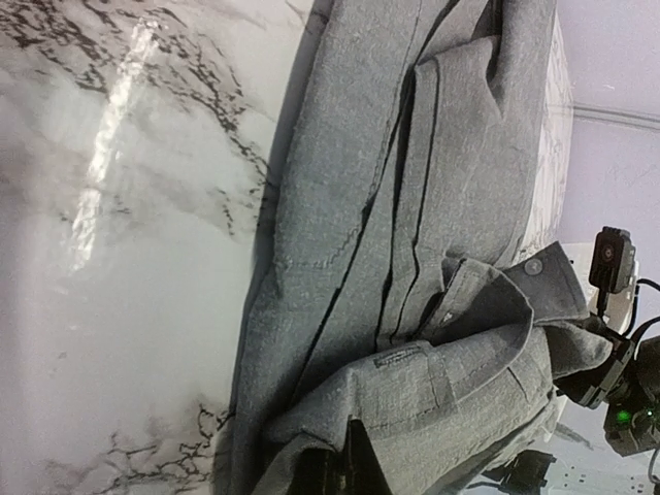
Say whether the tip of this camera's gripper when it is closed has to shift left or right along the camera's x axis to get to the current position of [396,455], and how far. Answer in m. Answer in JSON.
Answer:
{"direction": "right", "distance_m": 0.019}

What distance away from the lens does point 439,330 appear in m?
0.143

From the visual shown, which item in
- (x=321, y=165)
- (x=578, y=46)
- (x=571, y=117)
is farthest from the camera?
(x=571, y=117)

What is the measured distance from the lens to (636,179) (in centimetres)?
57.4

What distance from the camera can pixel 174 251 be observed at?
0.067 metres

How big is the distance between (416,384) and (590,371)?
217mm

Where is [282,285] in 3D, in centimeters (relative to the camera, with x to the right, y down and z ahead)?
(-1.4, 0.8, 8.8)

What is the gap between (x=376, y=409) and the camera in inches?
3.99

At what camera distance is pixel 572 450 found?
564 millimetres

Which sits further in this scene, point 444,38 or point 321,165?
point 444,38

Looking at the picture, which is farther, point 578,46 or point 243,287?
point 578,46

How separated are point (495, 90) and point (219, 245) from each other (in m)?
0.154

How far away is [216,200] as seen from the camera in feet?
0.236

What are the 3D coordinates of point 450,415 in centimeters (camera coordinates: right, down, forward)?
(4.2, 5.9, 11.4)

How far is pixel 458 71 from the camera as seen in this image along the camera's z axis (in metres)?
0.115

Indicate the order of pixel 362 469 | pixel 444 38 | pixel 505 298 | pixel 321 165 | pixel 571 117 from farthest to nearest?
pixel 571 117
pixel 505 298
pixel 444 38
pixel 321 165
pixel 362 469

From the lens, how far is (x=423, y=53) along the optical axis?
107mm

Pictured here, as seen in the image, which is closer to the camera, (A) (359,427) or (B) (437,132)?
(A) (359,427)

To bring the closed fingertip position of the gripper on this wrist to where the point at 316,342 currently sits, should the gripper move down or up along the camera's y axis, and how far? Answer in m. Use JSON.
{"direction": "up", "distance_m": 0.026}

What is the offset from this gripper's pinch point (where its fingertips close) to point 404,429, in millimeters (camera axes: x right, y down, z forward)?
(22, 6, 13)

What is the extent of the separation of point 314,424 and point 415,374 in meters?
0.042

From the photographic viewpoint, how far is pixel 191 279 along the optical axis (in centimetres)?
7.2

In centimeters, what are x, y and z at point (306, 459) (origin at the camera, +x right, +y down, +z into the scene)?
(-0.7, 4.7, 7.0)

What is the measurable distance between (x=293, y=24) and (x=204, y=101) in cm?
3.2

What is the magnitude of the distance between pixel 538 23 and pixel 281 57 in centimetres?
19.6

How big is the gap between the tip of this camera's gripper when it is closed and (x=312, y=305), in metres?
0.040
